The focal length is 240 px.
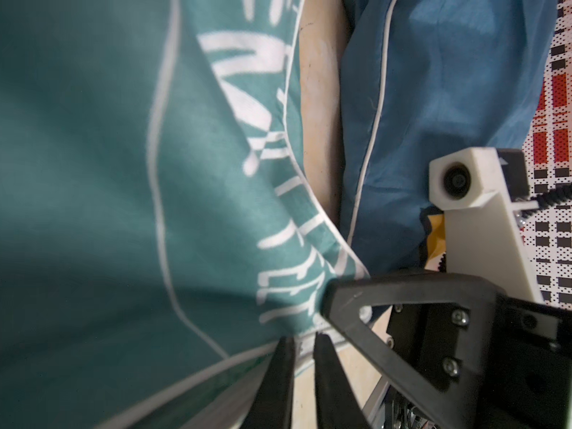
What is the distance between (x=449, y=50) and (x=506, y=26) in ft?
0.153

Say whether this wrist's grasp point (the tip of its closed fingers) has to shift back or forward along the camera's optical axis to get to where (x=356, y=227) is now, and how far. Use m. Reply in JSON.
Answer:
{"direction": "forward", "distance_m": 0.081}

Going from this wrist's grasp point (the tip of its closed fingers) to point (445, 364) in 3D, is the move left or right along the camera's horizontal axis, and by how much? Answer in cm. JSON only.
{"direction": "right", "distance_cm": 7.0}

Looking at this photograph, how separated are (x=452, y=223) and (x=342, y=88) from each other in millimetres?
124

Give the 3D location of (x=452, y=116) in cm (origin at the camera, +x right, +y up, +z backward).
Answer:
(11.7, 6.4, -16.0)

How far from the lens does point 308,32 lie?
0.520 feet

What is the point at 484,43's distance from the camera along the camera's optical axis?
0.508 feet

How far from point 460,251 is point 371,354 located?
3.74 inches

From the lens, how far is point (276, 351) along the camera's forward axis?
0.087 meters

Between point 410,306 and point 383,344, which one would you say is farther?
point 410,306

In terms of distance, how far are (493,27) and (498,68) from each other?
0.025 m

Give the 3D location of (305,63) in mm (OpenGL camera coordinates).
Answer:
(13, 93, -156)

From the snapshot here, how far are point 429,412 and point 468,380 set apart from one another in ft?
0.073

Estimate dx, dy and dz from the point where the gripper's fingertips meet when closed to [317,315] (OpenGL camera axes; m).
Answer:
(0.009, 0.004, -0.019)

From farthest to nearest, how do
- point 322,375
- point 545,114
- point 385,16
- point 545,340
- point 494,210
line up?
point 545,114, point 385,16, point 494,210, point 545,340, point 322,375

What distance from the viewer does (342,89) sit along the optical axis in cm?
18.6

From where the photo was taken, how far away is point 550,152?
1.569 ft

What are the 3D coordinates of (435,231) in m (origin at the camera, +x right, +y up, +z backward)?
(0.112, -0.012, -0.173)

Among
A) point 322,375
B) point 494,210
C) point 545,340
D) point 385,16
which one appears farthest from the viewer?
point 385,16

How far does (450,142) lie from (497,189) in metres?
0.050

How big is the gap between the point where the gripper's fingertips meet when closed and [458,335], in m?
0.075

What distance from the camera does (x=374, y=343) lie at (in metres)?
0.107

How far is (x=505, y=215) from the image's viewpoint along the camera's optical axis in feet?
0.414

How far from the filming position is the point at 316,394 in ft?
0.244

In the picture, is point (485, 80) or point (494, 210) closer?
point (494, 210)

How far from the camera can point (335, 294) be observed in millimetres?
108

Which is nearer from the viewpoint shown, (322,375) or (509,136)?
(322,375)
